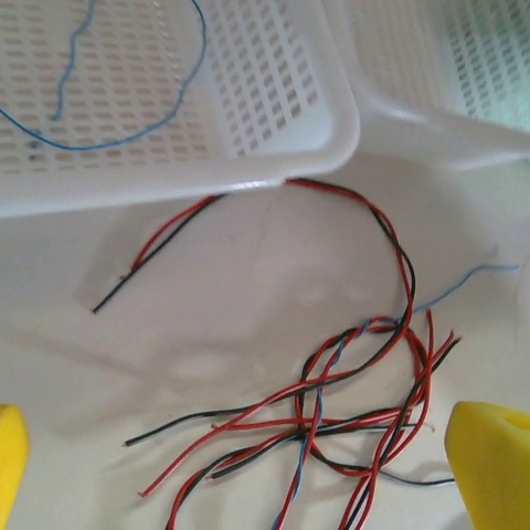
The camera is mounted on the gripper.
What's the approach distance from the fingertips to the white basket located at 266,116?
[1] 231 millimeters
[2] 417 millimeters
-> 1
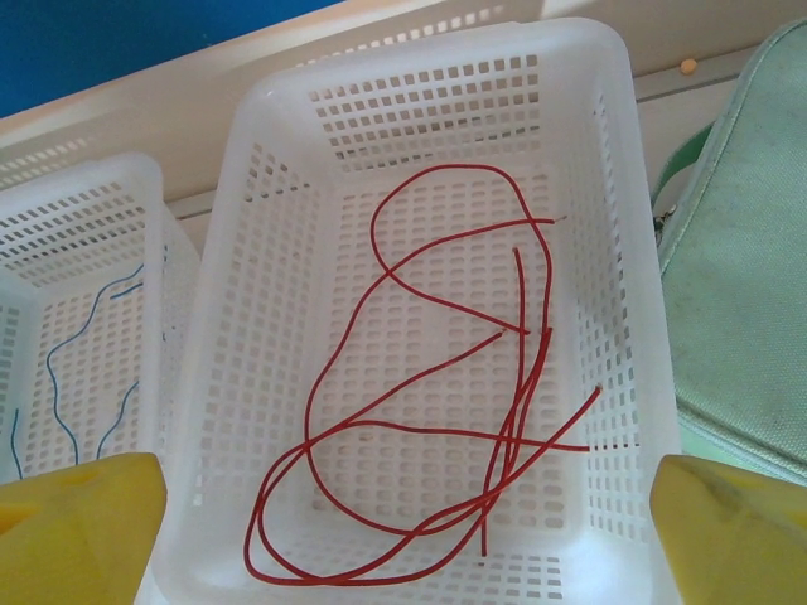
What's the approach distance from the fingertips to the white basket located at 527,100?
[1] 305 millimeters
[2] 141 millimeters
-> 1
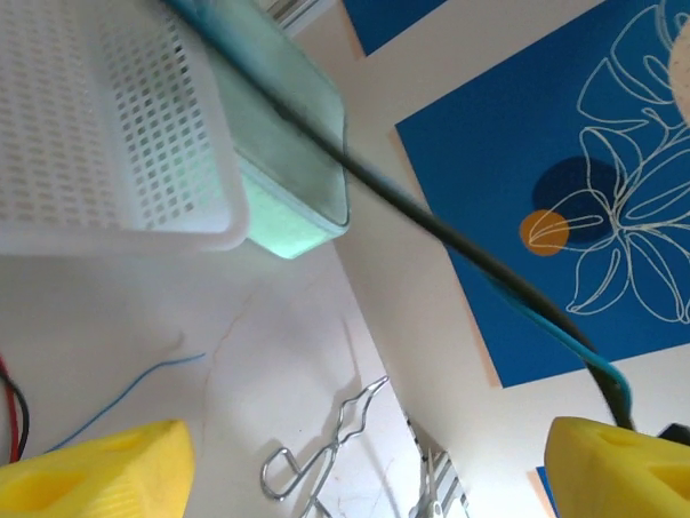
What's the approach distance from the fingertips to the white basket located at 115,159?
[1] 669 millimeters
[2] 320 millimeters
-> 2
